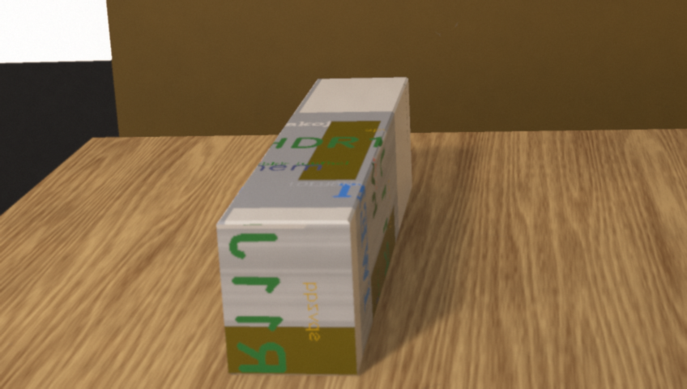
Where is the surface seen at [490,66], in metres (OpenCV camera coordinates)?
(0.078, -0.068, 0.709)

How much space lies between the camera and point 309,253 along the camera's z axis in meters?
0.37

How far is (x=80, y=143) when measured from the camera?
12.313 ft

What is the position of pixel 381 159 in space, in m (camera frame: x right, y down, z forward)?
(0.013, -0.012, 0.447)

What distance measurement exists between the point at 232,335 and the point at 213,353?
22mm

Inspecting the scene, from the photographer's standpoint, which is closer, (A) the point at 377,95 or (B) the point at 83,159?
(A) the point at 377,95

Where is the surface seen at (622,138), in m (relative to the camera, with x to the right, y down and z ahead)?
(0.128, -0.026, 0.614)

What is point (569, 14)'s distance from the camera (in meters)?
0.69

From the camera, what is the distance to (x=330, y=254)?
0.37m

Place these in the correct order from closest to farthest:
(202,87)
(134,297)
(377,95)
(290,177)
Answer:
(290,177)
(134,297)
(377,95)
(202,87)

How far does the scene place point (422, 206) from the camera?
531mm

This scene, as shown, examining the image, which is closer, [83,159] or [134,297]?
[134,297]

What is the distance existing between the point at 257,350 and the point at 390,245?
10.2cm

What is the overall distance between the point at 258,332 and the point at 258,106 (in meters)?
0.36

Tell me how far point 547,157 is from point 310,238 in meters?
0.24

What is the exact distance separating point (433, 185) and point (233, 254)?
0.640 feet

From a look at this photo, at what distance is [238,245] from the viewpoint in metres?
0.37

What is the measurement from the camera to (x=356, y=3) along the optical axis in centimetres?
70.8

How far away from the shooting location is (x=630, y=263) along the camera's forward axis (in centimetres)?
45.9

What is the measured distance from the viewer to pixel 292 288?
1.234 feet

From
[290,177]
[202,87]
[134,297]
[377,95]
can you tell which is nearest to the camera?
[290,177]

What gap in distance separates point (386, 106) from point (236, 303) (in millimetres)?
139
